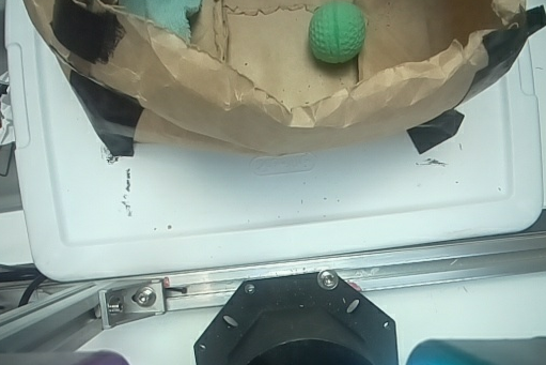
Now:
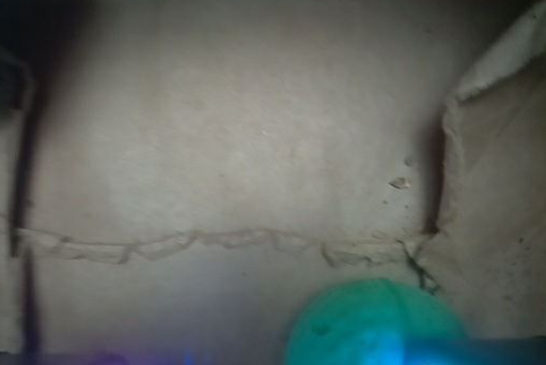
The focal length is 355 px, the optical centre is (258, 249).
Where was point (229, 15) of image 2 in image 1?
out of view
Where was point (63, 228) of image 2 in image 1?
[236, 5]
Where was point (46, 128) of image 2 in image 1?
out of view
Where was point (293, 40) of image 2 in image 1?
out of view
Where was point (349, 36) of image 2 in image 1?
out of view
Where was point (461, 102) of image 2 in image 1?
out of view
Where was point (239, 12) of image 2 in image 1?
out of view
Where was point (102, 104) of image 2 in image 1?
out of view
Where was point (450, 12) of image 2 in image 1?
out of view
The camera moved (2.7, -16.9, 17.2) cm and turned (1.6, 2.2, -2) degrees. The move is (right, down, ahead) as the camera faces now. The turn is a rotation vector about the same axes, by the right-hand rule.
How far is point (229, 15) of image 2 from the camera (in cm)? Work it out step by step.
Same point in image 1: out of view, so can't triangulate
Depth by eye ≈ 8.3 cm
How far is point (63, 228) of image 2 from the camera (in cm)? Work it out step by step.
Same point in image 1: (236, 5)
Lens distortion: too large to triangulate
Depth by eye ≈ 8.4 cm
